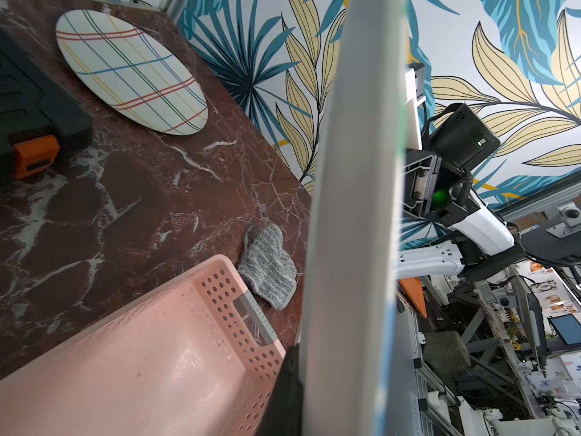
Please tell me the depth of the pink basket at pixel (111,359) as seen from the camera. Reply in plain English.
Looks like 0.292 meters.
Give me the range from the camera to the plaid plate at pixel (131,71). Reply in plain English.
The depth is 0.494 meters.
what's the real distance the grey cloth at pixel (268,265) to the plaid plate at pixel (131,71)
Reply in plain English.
They're about 0.438 meters apart.
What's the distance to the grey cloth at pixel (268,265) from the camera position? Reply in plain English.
I'd estimate 0.488 meters.
